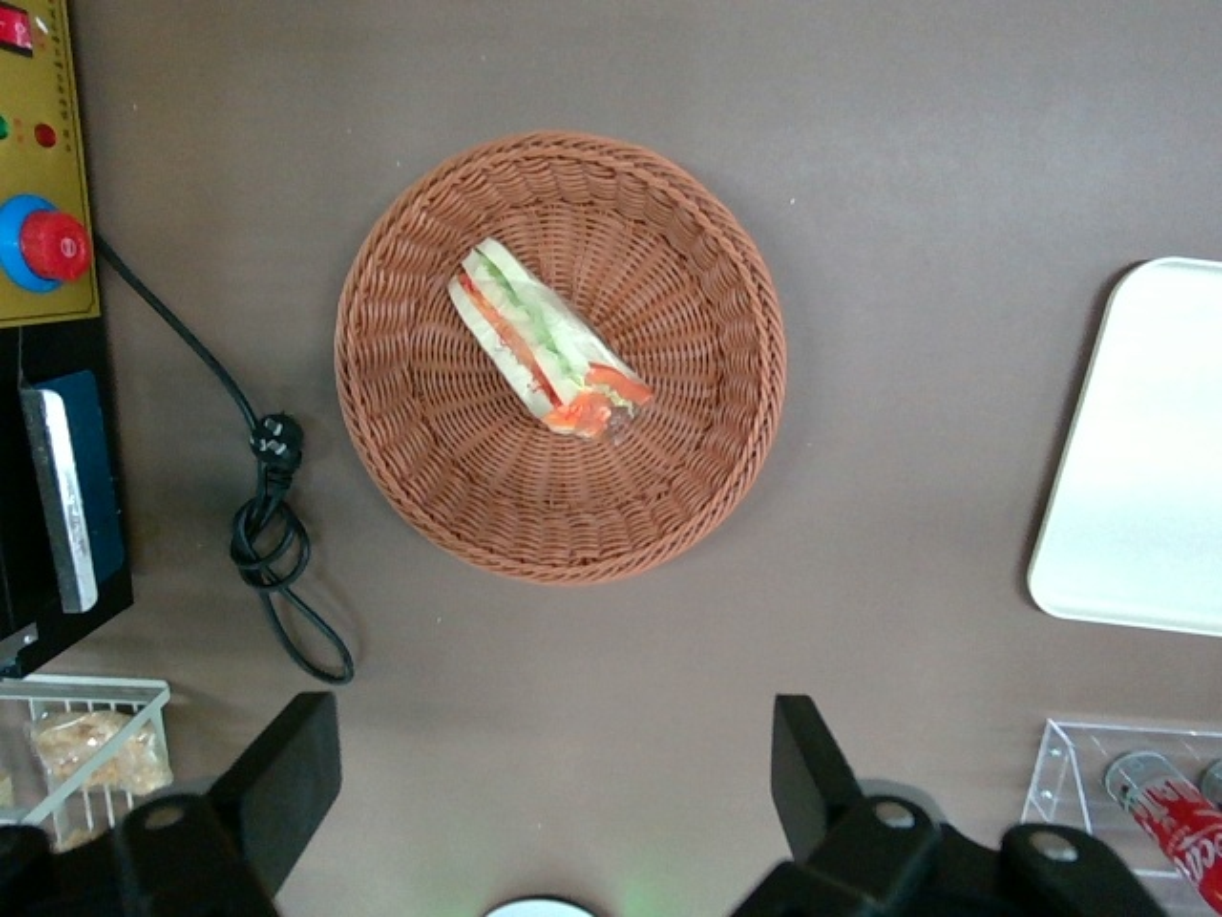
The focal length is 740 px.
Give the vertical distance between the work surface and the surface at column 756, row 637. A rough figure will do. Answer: 0 mm
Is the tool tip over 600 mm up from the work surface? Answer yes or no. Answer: no
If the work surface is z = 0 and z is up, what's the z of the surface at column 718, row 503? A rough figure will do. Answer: 58 mm
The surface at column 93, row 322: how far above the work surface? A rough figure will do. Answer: 20 mm
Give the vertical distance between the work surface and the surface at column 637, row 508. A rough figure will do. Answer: 25 mm
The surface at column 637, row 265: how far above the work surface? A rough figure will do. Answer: 18 mm
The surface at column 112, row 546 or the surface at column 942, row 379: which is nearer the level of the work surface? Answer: the surface at column 942, row 379
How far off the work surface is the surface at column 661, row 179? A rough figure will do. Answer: 58 mm
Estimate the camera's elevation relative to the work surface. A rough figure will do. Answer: 530 mm
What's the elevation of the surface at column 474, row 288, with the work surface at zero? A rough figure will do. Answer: 50 mm
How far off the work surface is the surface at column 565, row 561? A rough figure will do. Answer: 50 mm
